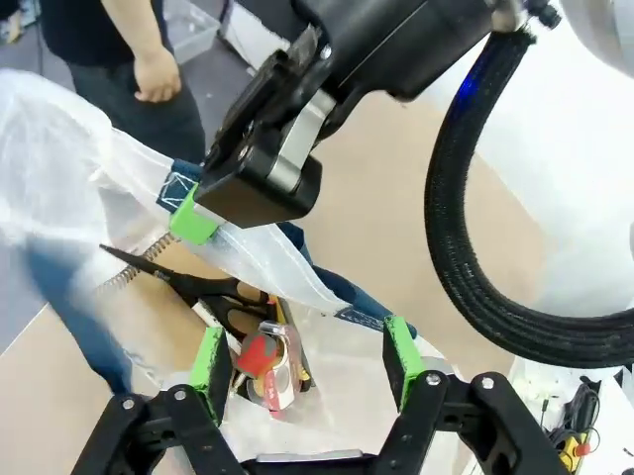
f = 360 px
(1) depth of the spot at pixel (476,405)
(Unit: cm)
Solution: 8.9cm
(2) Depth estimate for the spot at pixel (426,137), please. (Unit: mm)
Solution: 657mm
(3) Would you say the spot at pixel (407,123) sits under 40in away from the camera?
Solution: Yes
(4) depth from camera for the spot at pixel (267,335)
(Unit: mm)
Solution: 349mm
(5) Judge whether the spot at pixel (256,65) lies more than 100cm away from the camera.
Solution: Yes
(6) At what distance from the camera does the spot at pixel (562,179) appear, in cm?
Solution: 91.8cm
